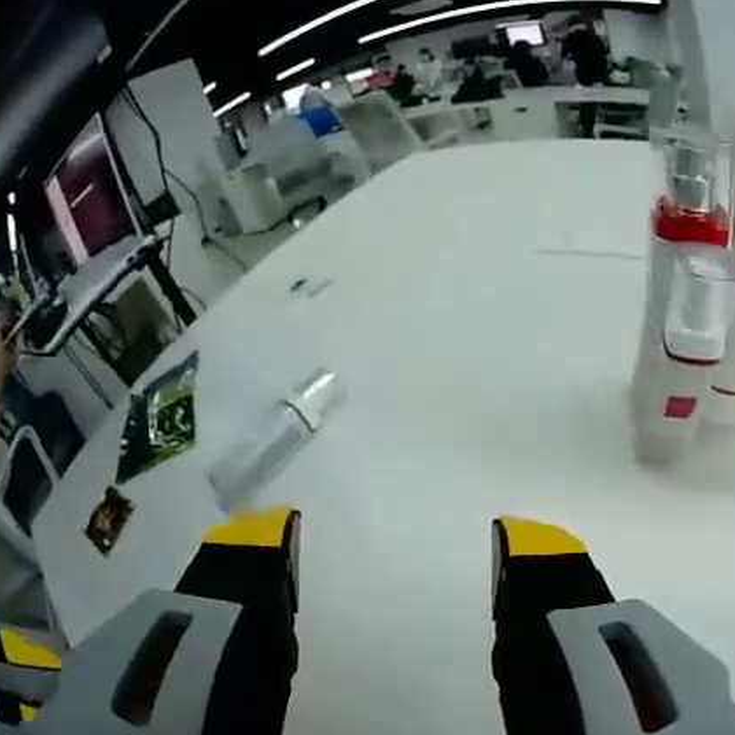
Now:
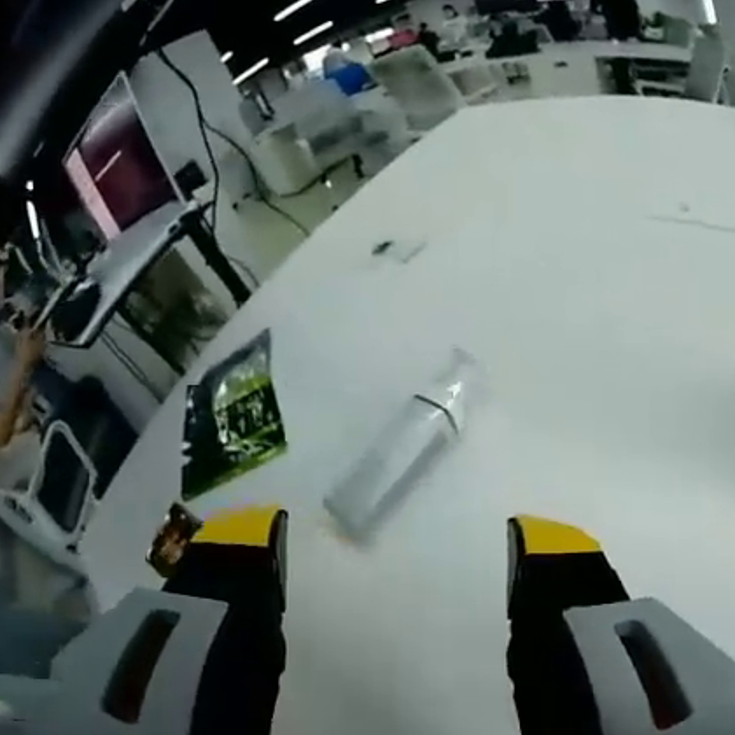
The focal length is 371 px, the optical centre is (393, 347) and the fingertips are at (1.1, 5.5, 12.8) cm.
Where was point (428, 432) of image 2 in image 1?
[282, 426]
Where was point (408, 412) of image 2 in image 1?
[273, 412]
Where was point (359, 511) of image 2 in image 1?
[229, 486]
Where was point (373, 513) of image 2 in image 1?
[238, 488]
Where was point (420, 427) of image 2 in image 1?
[277, 422]
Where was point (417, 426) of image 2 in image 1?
[275, 421]
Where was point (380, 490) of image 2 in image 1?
[242, 468]
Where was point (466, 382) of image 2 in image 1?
[320, 390]
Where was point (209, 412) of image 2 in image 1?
[144, 415]
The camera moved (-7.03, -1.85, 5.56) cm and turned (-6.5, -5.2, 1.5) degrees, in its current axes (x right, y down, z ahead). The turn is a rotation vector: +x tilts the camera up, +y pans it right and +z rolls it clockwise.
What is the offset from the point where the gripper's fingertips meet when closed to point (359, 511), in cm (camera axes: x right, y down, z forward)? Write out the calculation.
Match in image 1: (229, 486)
Lens distortion: too large to triangulate
Depth ≈ 17.7 cm
Right of the camera ≈ -1.7 cm
Down from the camera ≈ 8.4 cm
Offset = (right, down, depth) - fingertips = (-1.7, 8.4, 17.7) - (1.1, 5.5, 12.8) = (-2.8, 2.9, 4.9) cm
Would the fingertips close on that exact spot? no
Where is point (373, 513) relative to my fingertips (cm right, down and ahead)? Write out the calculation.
Match in image 1: (238, 488)
Lens distortion: too large to triangulate
Depth ≈ 18.0 cm
Right of the camera ≈ -1.0 cm
Down from the camera ≈ 8.7 cm
Offset = (right, down, depth) - fingertips = (-1.0, 8.7, 18.0) - (1.1, 5.5, 12.8) = (-2.1, 3.2, 5.2) cm
Would the fingertips close on that exact spot? no
